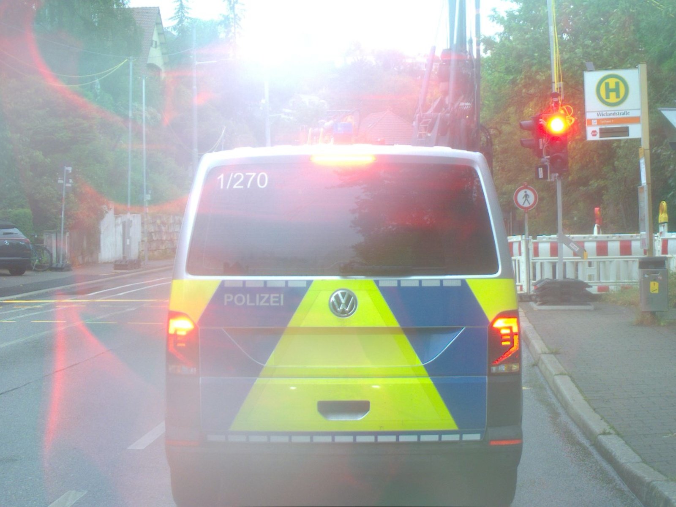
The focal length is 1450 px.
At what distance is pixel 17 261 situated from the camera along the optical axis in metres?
36.6

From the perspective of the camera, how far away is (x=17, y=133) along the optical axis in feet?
100

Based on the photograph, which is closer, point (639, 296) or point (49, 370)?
point (49, 370)

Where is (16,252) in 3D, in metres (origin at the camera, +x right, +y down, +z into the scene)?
(-8.11, -0.04, 36.58)

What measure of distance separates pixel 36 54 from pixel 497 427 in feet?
142

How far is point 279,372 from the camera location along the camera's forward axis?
23.0 ft

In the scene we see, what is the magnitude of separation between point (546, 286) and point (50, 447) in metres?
13.7

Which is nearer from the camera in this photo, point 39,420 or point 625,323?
point 39,420

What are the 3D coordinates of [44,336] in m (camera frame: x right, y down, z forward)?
(-3.80, 1.07, 18.75)

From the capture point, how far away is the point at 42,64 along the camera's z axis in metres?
47.6

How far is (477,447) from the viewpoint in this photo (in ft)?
23.0

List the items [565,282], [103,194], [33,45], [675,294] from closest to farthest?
[675,294] → [565,282] → [103,194] → [33,45]

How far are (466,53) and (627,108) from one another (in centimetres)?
3861

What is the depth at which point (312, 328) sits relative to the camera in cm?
700

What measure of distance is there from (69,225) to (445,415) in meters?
38.1

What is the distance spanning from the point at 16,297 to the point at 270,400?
71.4ft

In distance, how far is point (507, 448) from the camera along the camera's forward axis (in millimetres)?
6950

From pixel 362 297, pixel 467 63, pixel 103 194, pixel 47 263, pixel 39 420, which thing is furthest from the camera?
pixel 467 63

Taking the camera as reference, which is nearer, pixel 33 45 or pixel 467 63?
pixel 33 45

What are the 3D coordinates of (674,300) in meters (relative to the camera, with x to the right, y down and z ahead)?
(4.36, 0.61, 18.71)

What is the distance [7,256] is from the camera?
36528 millimetres

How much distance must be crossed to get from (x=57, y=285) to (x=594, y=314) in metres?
14.9

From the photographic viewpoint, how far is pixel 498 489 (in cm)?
703
